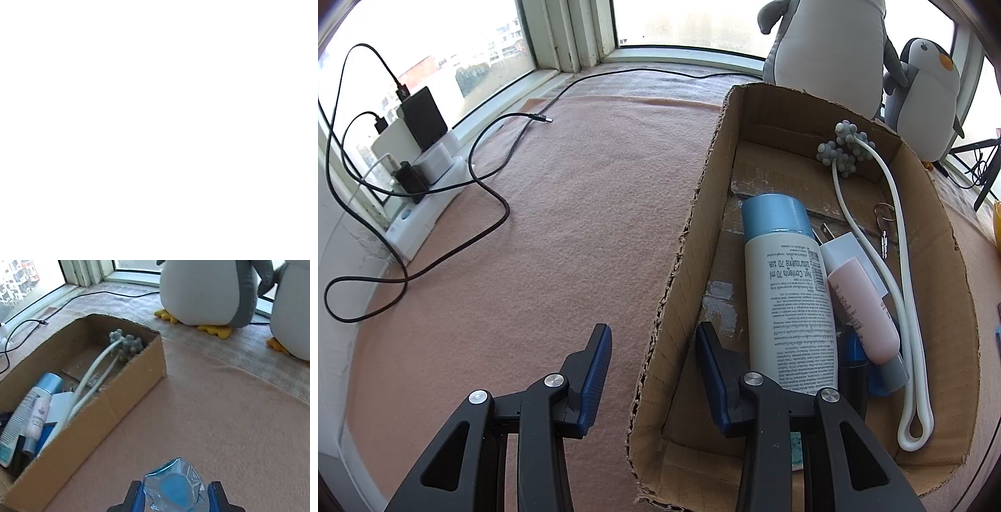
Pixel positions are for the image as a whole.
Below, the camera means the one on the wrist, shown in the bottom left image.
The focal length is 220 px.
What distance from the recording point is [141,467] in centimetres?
22.3

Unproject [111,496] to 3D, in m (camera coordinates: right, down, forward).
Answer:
(-0.047, 0.110, 0.205)

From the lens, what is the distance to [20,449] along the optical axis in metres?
0.227

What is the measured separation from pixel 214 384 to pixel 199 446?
93 millimetres

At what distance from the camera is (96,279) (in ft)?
2.053

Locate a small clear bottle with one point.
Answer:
(177,503)

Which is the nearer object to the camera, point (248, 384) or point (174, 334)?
point (248, 384)

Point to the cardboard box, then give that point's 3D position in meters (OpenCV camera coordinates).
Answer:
(109,410), at (-0.048, 0.025, 0.234)

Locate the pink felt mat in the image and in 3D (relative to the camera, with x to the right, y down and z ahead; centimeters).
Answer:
(265, 432), at (12.5, 4.9, 22.8)

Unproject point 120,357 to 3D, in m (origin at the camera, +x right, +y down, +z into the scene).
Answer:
(-0.050, -0.042, 0.320)

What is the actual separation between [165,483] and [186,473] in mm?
13

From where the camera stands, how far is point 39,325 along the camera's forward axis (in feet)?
1.694

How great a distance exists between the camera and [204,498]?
0.103 m

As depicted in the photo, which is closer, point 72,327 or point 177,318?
point 72,327

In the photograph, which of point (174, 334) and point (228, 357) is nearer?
point (228, 357)

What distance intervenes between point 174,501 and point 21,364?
0.301 meters

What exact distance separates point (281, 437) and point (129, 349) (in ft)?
0.715

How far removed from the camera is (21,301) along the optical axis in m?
0.546

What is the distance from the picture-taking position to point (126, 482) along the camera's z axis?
0.214m

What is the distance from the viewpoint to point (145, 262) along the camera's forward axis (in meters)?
0.550
